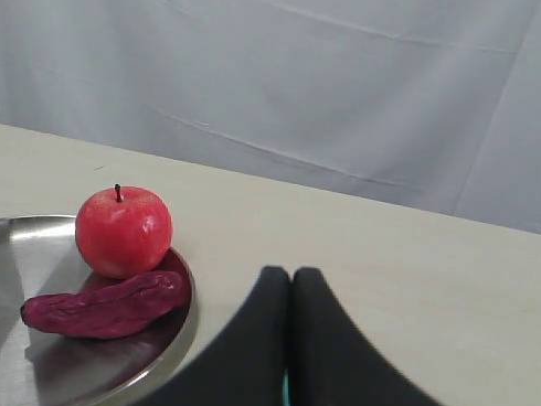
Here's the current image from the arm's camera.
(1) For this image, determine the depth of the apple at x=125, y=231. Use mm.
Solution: Depth: 464mm.
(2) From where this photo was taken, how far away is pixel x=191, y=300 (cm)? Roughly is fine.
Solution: Pixel x=191, y=300 sits about 46cm away.
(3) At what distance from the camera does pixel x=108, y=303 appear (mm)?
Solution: That's 425mm.
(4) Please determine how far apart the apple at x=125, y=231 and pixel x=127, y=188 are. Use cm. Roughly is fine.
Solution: roughly 5cm
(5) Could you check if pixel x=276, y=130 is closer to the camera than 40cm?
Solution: Nope.
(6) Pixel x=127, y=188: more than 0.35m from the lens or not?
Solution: Yep.
